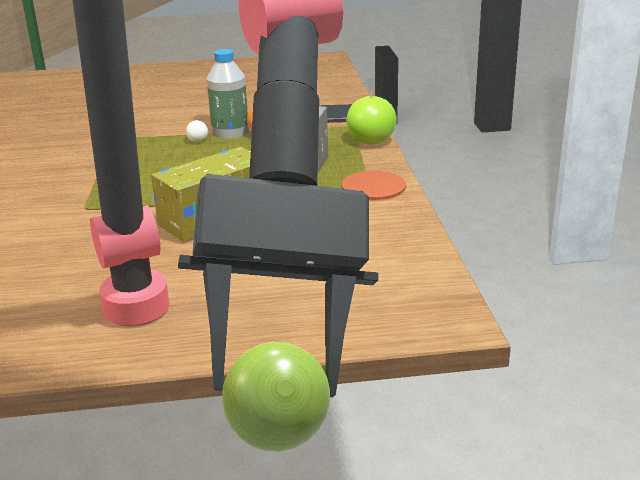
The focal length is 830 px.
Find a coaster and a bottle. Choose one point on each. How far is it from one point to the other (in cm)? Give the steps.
Coaster: pixel (375, 184), depth ~ 116.2 cm
Bottle: pixel (227, 97), depth ~ 131.4 cm
Difference across the image ~ 26.8 cm
Depth difference = 131.4 - 116.2 = 15.2 cm
Total distance = sqrt(difference across the image**2 + depth difference**2) = sqrt(26.8**2 + 15.2**2) = 30.8 cm
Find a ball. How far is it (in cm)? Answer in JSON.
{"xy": [196, 131], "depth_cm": 131.1}
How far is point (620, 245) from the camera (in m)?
2.598
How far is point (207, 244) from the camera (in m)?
0.510
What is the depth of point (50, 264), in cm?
100.1
